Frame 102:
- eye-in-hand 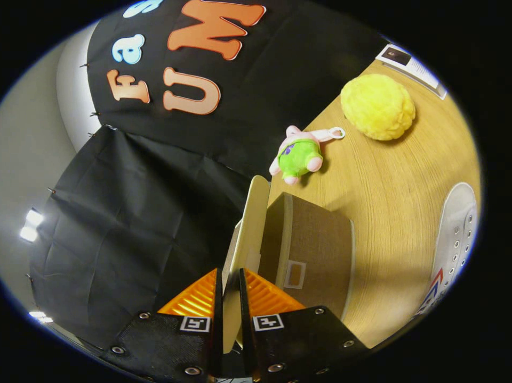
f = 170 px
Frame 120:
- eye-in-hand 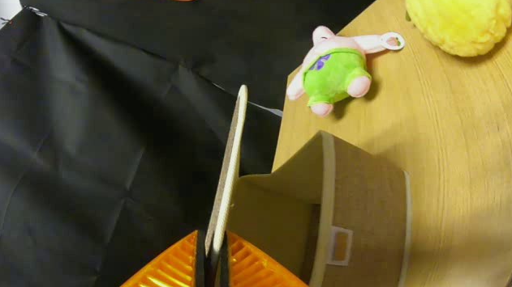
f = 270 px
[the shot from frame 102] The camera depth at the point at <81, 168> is 75.3 cm.
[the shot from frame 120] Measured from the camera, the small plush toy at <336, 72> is 43.6 cm away.
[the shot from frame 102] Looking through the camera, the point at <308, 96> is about 58.7 cm away.
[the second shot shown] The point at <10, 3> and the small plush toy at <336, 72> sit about 179.8 cm from each other.
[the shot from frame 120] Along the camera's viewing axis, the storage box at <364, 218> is 24.1 cm out.
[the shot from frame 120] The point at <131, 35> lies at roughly 96.9 cm from the camera.
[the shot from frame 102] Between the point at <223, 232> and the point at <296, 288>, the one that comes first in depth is the point at <296, 288>.
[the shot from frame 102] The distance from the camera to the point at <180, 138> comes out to 102.1 cm.
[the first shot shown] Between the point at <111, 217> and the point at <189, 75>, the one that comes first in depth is the point at <189, 75>.
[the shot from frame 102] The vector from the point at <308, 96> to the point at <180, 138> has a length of 83.3 cm.
